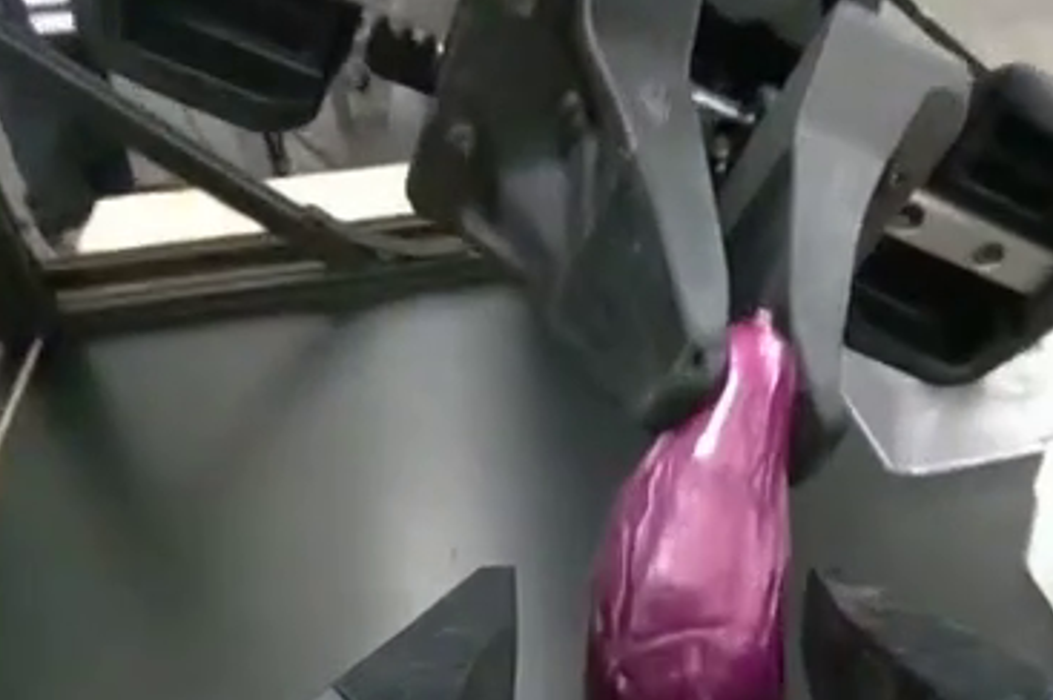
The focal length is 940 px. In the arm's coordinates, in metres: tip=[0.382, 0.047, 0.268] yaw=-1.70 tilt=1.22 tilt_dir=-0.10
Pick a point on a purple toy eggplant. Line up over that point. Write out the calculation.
Purple toy eggplant: at (692, 638)
Spot straight below the gripper: (685, 622)
Error right in the image ≈ 0.001 m
Error up in the image ≈ -0.012 m
Image right, in the arm's axes = (cos(yaw), sin(yaw)) = (cos(-1.70), sin(-1.70)) = (-0.129, -0.992)
Image up, in the arm's axes = (-sin(yaw), cos(yaw)) = (0.992, -0.129)
Move = error right × image right + error up × image up = 0.001 × (-0.129, -0.992) + (-0.012) × (0.992, -0.129) = (-0.012, 0.001) m
Goal = tip + move = (0.382, 0.047) + (-0.012, 0.001) = (0.370, 0.048) m
Distance to move = √((-0.012)² + 0.001²) = 0.012 m
Lined up already (within 0.02 m)? 0.012 < 0.02, so yes
